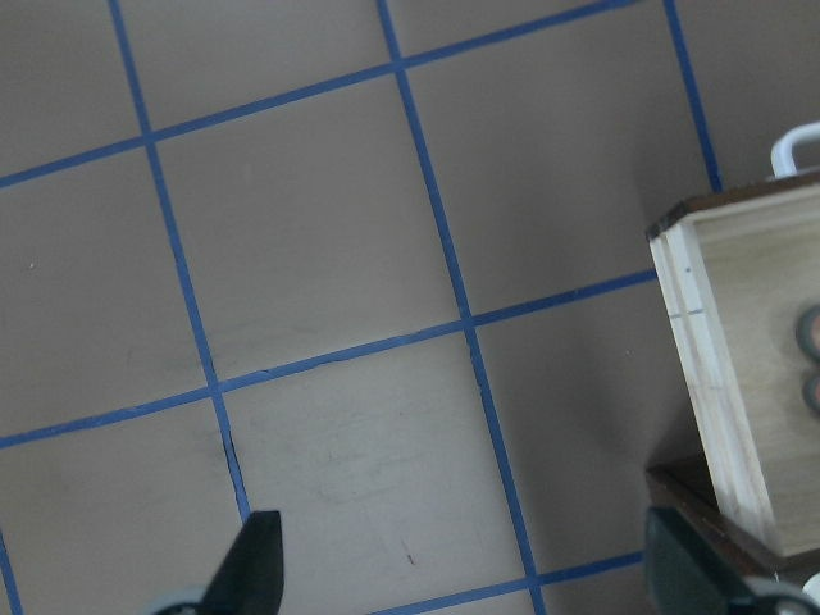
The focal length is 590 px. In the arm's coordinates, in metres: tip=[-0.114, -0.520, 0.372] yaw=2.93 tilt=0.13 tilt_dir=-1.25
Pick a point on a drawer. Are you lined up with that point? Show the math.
Drawer: pixel (718, 383)
Spot straight below the gripper: (455, 374)
Offset right in the picture ≈ 0.165 m
Offset up in the picture ≈ 0.009 m
Picture right, in the arm's axes = (cos(yaw), sin(yaw)) = (cos(2.93), sin(2.93)) = (-0.978, 0.210)
Picture up, in the arm's axes = (-sin(yaw), cos(yaw)) = (-0.210, -0.978)
Move = offset right × picture right + offset up × picture up = 0.165 × (-0.978, 0.210) + 0.009 × (-0.210, -0.978) = (-0.163, 0.026) m
Target = tip + move = (-0.114, -0.520) + (-0.163, 0.026) = (-0.277, -0.494) m
Distance to move = √((-0.163)² + 0.026²) = 0.165 m
Lined up (within 0.02 m)? 0.165 ≥ 0.02, so no
